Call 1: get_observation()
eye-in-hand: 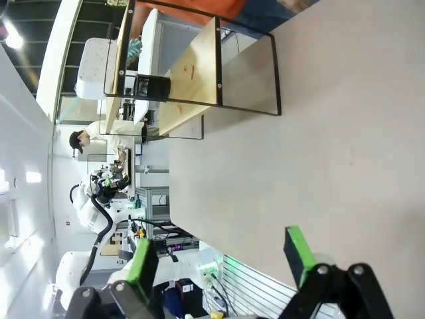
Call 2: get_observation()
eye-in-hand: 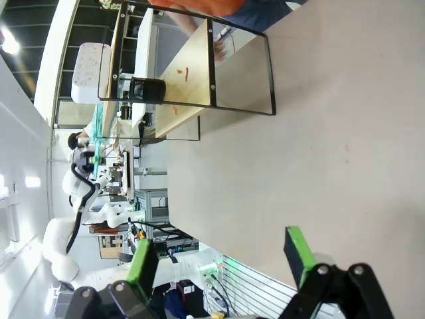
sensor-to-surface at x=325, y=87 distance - 38.1 centimetres
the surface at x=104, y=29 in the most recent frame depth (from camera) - 514.7 centimetres
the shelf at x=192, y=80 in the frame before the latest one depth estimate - 52.4 centimetres
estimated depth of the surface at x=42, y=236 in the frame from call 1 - 391.4 centimetres
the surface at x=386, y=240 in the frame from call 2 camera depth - 28.0 centimetres
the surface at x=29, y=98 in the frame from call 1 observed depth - 300.9 centimetres
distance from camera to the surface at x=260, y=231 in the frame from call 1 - 56.5 centimetres
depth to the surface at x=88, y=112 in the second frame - 541.5 centimetres
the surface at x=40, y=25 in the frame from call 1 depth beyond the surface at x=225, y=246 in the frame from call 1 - 340.3 centimetres
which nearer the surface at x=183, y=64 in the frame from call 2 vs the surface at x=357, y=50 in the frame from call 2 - the surface at x=357, y=50 in the frame from call 2
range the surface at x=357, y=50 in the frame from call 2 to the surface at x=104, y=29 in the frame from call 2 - 664.8 centimetres
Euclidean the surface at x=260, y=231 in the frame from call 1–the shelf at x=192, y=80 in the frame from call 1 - 39.3 centimetres
